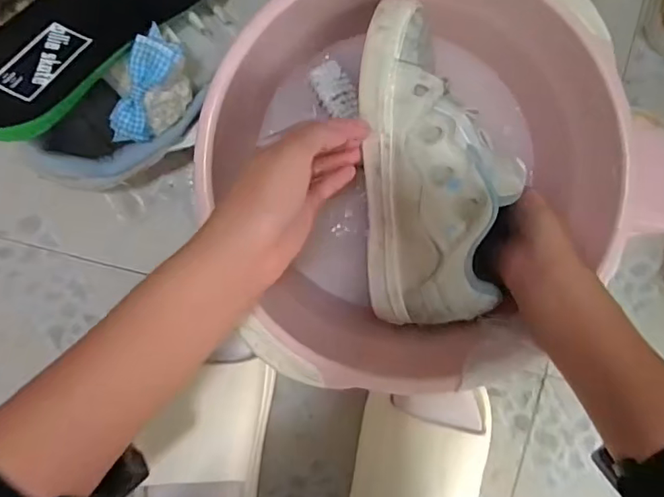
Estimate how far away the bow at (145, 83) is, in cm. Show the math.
Endpoints: (155, 24), (133, 143)
True span ~ 8.2 cm
Apparent span = sqrt((155 - 133)**2 + (143 - 24)**2) = 121 px
Focal length ~ 520 px
Depth = focal length * true span / apparent span = 520 * 8.2 / 121 = 35.2 cm
